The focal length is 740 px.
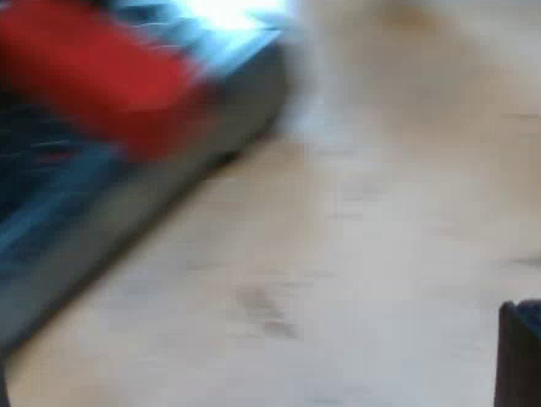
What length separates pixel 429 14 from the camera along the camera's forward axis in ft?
1.703

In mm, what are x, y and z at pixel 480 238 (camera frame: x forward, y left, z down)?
(382, -106, 18)

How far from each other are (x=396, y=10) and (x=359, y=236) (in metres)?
0.211

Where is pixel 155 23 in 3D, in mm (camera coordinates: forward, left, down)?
(390, 61, -95)

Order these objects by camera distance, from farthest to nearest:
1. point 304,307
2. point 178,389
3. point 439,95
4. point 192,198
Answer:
1. point 439,95
2. point 192,198
3. point 304,307
4. point 178,389

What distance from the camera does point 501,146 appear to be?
0.432 metres

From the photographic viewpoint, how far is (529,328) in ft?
0.354

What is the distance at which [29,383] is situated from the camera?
0.307m

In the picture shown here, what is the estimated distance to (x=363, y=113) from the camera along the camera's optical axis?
0.442m

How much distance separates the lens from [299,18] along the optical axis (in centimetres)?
50.3

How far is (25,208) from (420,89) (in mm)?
262

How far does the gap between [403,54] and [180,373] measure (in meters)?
0.270

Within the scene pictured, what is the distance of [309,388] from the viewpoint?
12.47 inches

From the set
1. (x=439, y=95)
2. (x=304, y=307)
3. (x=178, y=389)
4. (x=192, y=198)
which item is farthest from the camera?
(x=439, y=95)

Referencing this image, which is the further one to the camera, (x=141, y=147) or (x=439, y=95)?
(x=439, y=95)

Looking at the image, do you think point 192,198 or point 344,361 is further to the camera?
point 192,198

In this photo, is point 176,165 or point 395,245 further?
point 395,245

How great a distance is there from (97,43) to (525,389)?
0.295 meters

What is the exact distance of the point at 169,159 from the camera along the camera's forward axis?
33.4cm

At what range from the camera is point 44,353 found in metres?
0.317

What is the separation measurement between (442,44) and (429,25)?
22mm

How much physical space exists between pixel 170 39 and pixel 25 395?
18.8 cm

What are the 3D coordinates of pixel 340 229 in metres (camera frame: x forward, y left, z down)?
(0.378, -0.035, 0.013)
